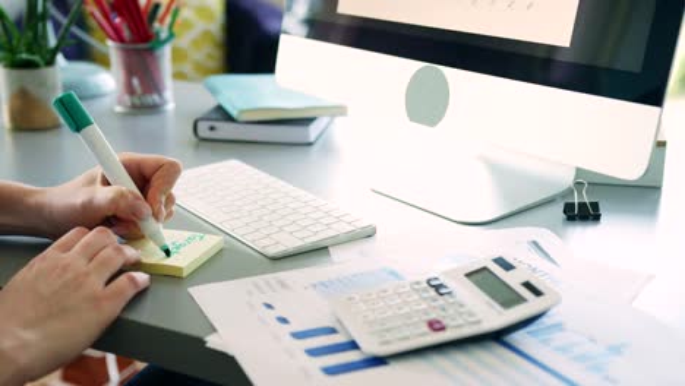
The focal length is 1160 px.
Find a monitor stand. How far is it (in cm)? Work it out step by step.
Location: (460, 164)
Opposite edges: (392, 133), (543, 202)
Apparent span = sqrt((543 - 392)^2 + (202 - 133)^2) = 166 px
True span: about 15.4 cm
Distance = focal length * true span / apparent span = 1160 * 15.4 / 166 = 107.6 cm
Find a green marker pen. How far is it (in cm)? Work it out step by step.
Location: (104, 157)
Opposite edges: (62, 94), (170, 255)
Apparent span = sqrt((170 - 62)^2 + (255 - 94)^2) = 194 px
True span: about 15.5 cm
Distance = focal length * true span / apparent span = 1160 * 15.5 / 194 = 92.7 cm
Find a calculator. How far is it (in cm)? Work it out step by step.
Location: (445, 306)
Opposite edges: (343, 323), (551, 288)
Apparent span = sqrt((551 - 343)^2 + (323 - 288)^2) = 211 px
True span: about 14.8 cm
Distance = focal length * true span / apparent span = 1160 * 14.8 / 211 = 81.4 cm
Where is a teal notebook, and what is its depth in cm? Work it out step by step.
Location: (267, 98)
Opposite edges: (205, 86), (346, 113)
Apparent span = sqrt((346 - 205)^2 + (113 - 86)^2) = 144 px
True span: about 15.6 cm
Distance = focal length * true span / apparent span = 1160 * 15.6 / 144 = 125.7 cm
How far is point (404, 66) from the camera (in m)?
1.08
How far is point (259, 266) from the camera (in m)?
0.91
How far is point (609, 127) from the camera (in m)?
0.93
